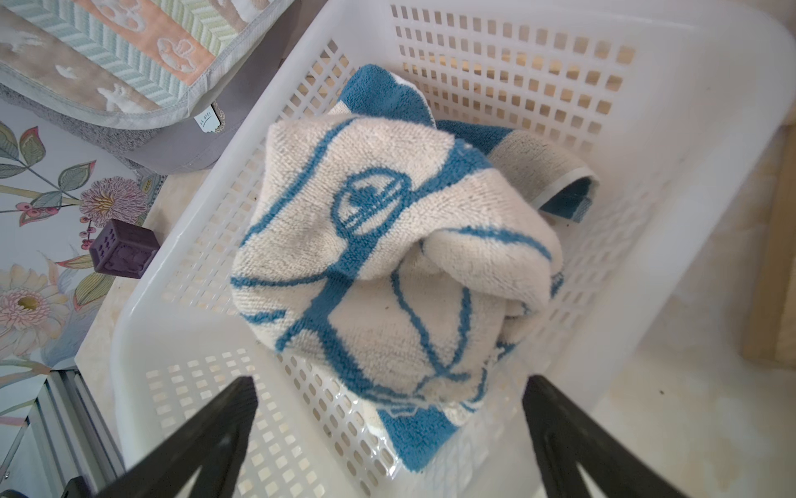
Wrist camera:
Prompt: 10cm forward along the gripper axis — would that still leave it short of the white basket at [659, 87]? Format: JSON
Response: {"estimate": false}

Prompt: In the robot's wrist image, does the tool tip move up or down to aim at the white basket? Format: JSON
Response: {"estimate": "up"}

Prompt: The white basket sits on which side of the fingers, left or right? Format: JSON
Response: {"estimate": "right"}

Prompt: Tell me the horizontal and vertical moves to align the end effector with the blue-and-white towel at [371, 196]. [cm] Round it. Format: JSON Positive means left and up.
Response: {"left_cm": 1, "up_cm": 5}

